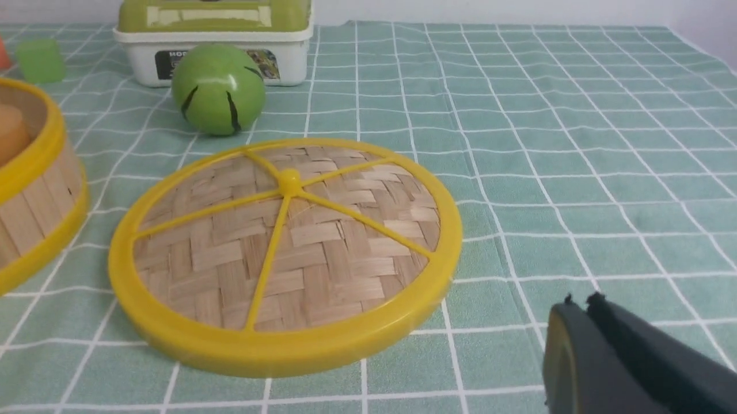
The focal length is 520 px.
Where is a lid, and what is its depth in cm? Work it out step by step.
Location: (284, 253)
Endpoints: (110, 279), (461, 237)
Apparent size = sqrt((461 - 110)^2 + (279 - 237)^2) = 354 px
Actual size: about 20.8 cm
Distance = focal length * actual size / apparent size = 520 * 20.8 / 354 = 30.6 cm
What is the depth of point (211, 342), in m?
0.262
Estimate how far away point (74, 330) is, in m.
0.290
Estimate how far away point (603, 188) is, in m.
0.407
